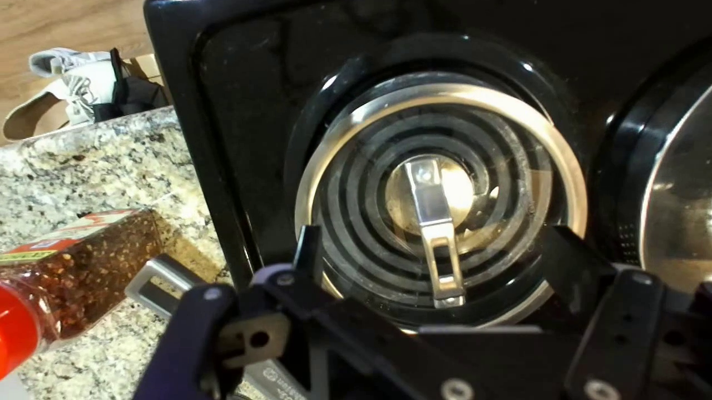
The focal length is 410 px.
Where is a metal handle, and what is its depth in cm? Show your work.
Location: (434, 215)
Opposite edges: (421, 157), (452, 306)
Size in pixels = sqrt((452 - 421)^2 + (306 - 157)^2) = 152 px
Real size ≈ 9.2 cm
Depth = focal length * real size / size in pixels = 410 * 9.2 / 152 = 24.8 cm
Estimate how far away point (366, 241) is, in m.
0.26
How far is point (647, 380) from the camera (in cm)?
7.2
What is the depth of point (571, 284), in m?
0.14
